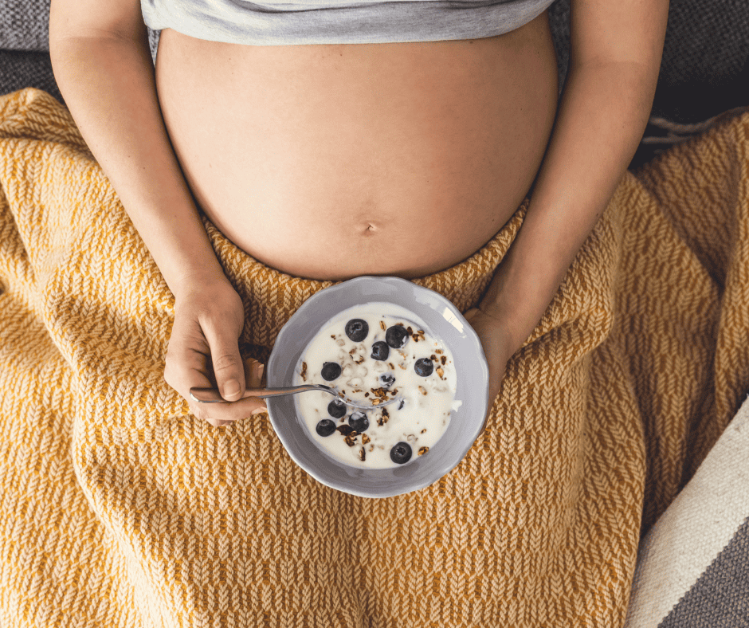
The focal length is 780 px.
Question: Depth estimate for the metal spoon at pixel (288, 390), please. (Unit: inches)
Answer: Approx. 21.9 inches

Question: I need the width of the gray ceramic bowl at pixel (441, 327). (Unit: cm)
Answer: Approx. 16.1 centimeters

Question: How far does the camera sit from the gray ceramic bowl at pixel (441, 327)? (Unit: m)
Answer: Approx. 0.587 meters

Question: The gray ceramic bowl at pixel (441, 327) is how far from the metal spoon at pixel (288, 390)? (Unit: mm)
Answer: Approx. 124 millimeters

